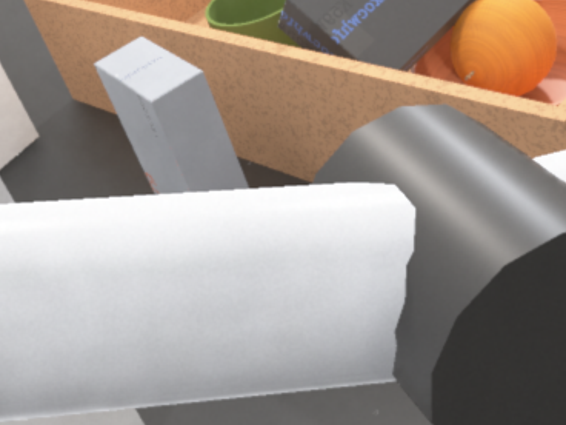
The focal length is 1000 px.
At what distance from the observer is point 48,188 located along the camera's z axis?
0.92 meters

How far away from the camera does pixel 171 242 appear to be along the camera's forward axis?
0.789 feet

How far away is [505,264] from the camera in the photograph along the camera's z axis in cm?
22.8

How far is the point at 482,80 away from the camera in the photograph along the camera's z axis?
76.8 cm

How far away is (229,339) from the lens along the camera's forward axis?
0.24 metres

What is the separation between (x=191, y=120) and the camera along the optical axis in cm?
66.8

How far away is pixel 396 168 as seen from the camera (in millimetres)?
269
